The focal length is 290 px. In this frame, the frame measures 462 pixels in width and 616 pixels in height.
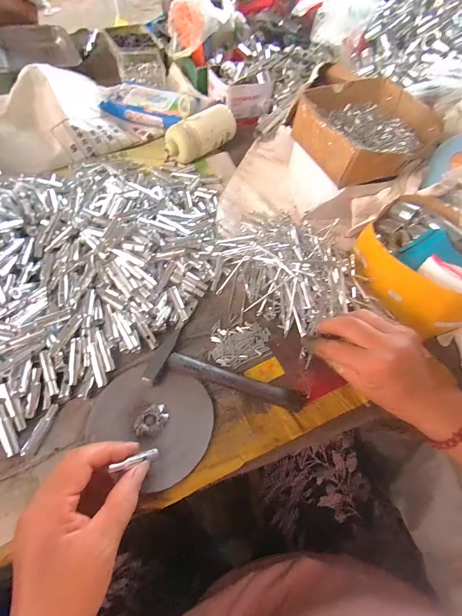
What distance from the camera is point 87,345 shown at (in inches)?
13.55

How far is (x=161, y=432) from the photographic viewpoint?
0.998ft

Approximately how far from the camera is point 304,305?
0.387 metres

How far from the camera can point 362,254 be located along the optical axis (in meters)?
0.403

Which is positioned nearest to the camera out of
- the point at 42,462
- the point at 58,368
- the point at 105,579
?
the point at 105,579

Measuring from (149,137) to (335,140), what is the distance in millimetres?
395

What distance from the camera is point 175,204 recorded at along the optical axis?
0.481 metres

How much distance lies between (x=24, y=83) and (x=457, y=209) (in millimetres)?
698

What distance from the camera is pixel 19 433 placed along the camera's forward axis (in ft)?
0.976

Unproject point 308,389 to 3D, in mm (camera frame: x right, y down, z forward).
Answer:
(91, 96, 346)

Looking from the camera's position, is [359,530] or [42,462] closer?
[42,462]

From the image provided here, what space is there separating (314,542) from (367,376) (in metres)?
0.267

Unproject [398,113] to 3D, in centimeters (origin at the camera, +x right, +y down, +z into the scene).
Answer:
(27.4, -31.9, 48.3)

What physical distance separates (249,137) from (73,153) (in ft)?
1.171

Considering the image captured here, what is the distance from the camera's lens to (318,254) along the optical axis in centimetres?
39.5

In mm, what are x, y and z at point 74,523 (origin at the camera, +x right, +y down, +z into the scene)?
(-112, 155, 211)

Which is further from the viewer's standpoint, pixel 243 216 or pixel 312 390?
pixel 243 216

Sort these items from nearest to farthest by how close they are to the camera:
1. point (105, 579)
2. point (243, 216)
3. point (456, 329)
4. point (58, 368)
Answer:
point (105, 579), point (58, 368), point (456, 329), point (243, 216)

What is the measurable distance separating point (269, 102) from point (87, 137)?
1.282ft

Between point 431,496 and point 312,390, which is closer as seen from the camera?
point 312,390

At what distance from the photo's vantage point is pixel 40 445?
0.976 feet

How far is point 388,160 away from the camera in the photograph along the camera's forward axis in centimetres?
39.5

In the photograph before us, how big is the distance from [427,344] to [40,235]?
21.19 inches
